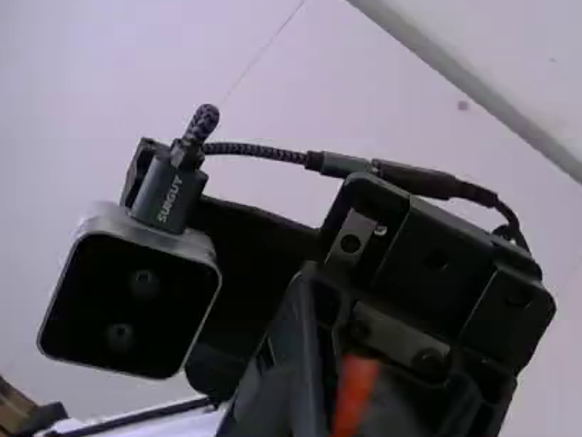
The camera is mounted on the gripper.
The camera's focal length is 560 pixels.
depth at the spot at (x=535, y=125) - 87.2 centimetres
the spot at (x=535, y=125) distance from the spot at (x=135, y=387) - 73.6 centimetres
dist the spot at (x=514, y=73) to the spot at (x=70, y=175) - 66.9 centimetres
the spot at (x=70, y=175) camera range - 83.7 centimetres
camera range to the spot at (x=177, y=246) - 15.8 centimetres
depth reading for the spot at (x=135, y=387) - 83.9 centimetres
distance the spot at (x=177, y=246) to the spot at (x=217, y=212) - 2.0 centimetres
